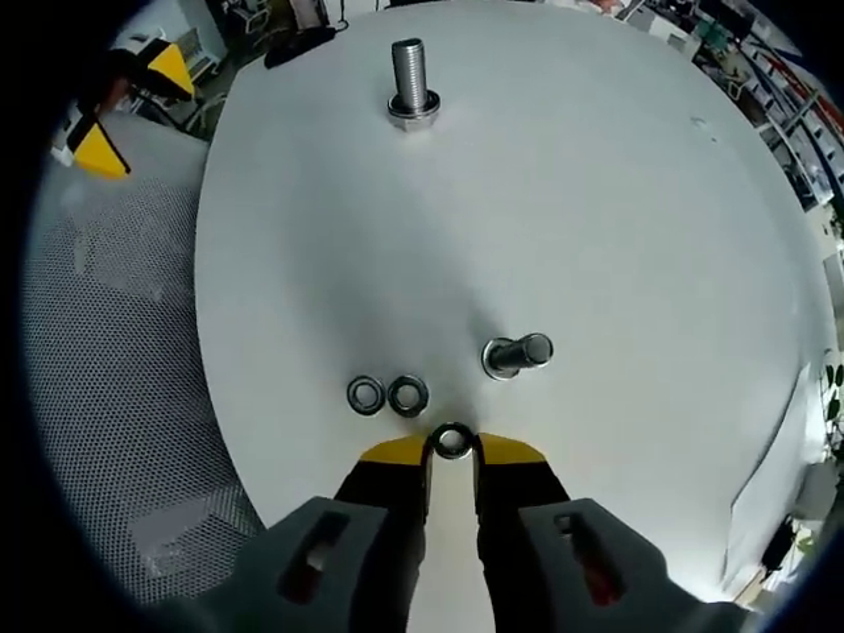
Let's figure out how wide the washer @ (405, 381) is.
1.9 cm.
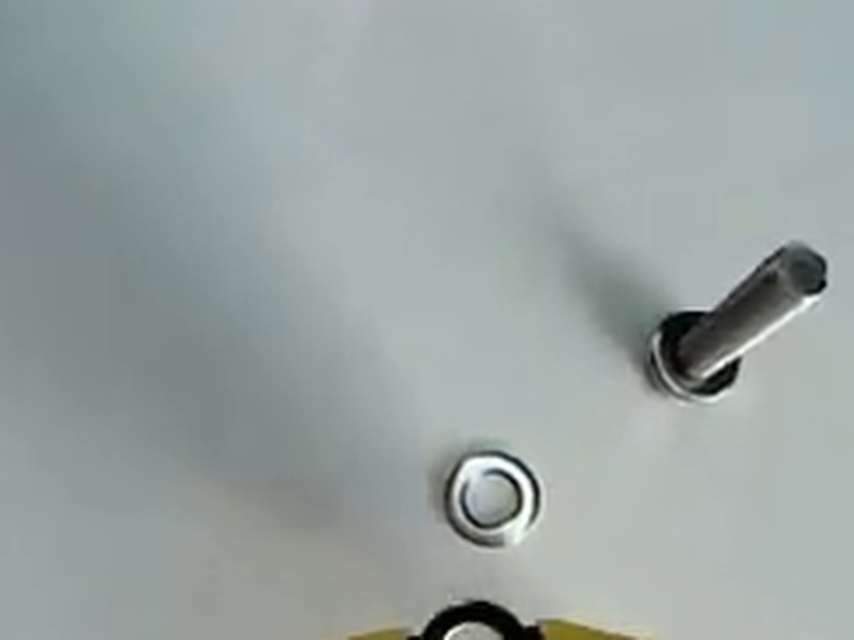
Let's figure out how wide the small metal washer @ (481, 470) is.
1.9 cm.
